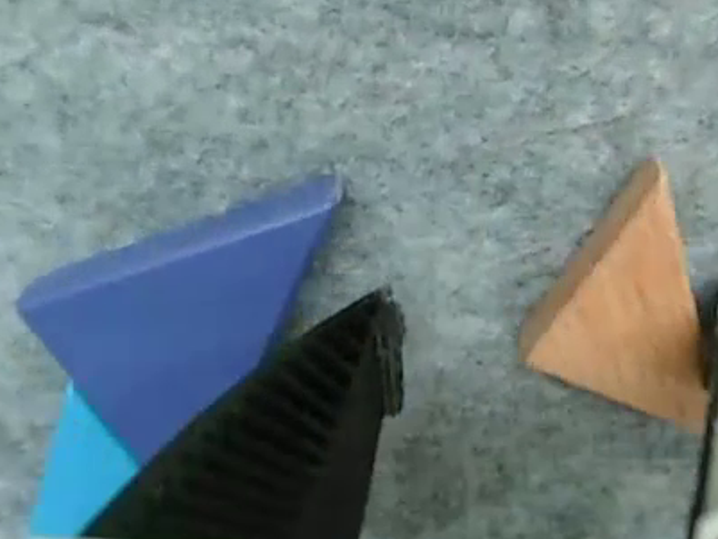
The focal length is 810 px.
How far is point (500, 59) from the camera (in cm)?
10.2
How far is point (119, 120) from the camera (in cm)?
10.7
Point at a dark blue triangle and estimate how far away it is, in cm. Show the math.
Pixel: (156, 323)
Edges: (76, 384), (327, 176)
Size in the image = sqrt((327 - 76)**2 + (384 - 176)**2) = 326 px
True size ~ 4.8 cm
Distance = focal length * true size / size in the image = 810 * 4.8 / 326 = 11.9 cm
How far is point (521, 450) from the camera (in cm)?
13.3
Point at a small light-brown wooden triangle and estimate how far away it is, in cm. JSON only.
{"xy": [615, 328], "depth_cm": 11.3}
